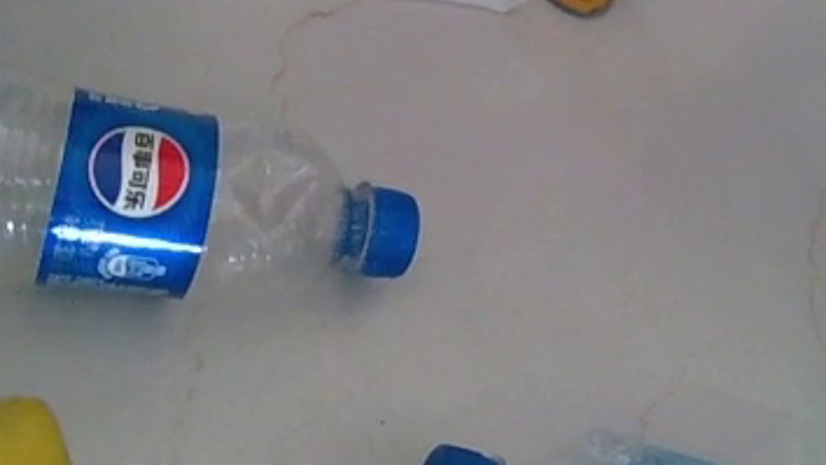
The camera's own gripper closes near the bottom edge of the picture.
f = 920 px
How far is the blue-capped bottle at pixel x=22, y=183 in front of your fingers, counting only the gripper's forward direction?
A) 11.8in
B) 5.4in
B
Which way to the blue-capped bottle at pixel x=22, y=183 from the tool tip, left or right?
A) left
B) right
A
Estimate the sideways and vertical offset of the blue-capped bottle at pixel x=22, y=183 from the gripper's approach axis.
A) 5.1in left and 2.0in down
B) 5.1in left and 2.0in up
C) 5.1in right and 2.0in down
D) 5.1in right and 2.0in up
A
